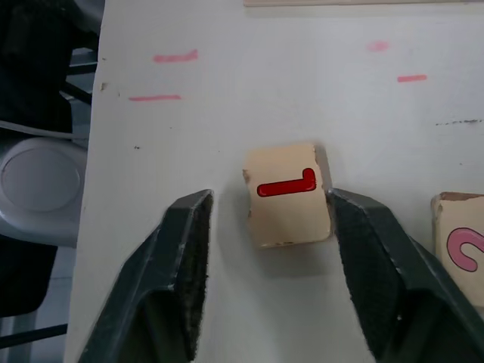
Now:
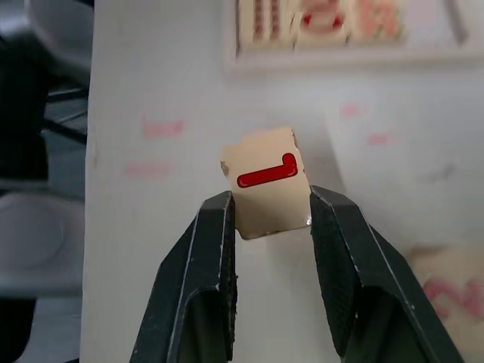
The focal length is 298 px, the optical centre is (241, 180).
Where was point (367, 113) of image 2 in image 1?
[399, 50]
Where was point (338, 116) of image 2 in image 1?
[366, 51]
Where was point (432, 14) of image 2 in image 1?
out of view
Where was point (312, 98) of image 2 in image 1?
[339, 32]
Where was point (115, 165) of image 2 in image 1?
[123, 92]
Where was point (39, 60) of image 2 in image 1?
[63, 13]
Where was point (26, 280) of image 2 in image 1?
[38, 226]
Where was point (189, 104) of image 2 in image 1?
[205, 34]
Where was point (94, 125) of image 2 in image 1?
[106, 53]
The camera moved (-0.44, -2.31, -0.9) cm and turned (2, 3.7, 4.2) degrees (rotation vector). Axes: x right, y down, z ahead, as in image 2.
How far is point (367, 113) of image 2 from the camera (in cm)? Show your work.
In image 1: (399, 50)
Lens distortion: small
With the camera's turn undone = (399, 50) rotated by (-2, -3.7, -4.2) degrees = (364, 56)
Disparity in y = 56 − 113 = -57 px
Pixels from centre = 56 − 180 = -124 px
Depth = (focal length × move down − pixels from centre × move ahead) ÷ disparity = (298 × (-2.31) − (-124) × (-0.9)) ÷ (-57) = (-688.38 − 111.6) ÷ (-57) = -799.98 ÷ (-57) = 14.0 cm
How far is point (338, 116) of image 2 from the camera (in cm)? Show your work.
In image 1: (366, 51)
Lens distortion: small
With the camera's turn undone = (366, 51) rotated by (-2, -3.7, -4.2) degrees = (333, 58)
Disparity in y = 58 − 116 = -58 px
Pixels from centre = 58 − 180 = -122 px
Depth = (focal length × move down − pixels from centre × move ahead) ÷ disparity = (298 × (-2.31) − (-122) × (-0.9)) ÷ (-58) = (-688.38 − 109.8) ÷ (-58) = -798.18 ÷ (-58) = 13.8 cm
